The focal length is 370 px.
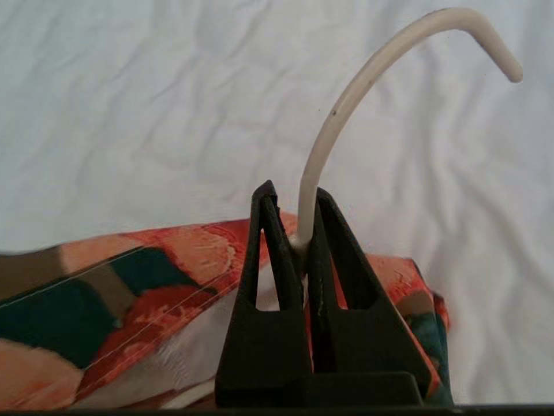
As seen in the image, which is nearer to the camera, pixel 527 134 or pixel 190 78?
pixel 527 134

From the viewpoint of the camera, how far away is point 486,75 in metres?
0.326

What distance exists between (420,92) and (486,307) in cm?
19.2

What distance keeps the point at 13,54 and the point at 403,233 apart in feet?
1.653

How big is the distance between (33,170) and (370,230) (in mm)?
384

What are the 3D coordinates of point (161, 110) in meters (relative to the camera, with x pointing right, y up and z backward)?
(-0.125, 0.106, -0.398)

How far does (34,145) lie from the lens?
0.429m

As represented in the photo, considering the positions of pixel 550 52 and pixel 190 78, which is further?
pixel 190 78

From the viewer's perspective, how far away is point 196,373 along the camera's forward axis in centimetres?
34.9

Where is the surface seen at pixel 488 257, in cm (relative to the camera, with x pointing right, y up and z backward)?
(17.3, -4.0, -30.7)

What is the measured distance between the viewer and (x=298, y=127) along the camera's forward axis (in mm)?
360

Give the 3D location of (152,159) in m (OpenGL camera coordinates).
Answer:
(-0.133, 0.051, -0.392)

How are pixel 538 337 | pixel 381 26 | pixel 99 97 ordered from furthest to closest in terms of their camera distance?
pixel 99 97 → pixel 381 26 → pixel 538 337

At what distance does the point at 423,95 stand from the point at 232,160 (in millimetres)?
188

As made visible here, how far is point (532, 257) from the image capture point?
30.0 centimetres

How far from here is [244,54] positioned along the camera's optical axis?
383mm

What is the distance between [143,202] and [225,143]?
4.23 inches

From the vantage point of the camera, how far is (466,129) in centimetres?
32.6

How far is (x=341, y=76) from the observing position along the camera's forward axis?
35.8 centimetres

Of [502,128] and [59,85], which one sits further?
[59,85]

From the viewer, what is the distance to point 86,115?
418mm

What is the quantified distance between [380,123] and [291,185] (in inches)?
3.94

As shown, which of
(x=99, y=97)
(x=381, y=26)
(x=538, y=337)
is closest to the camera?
(x=538, y=337)
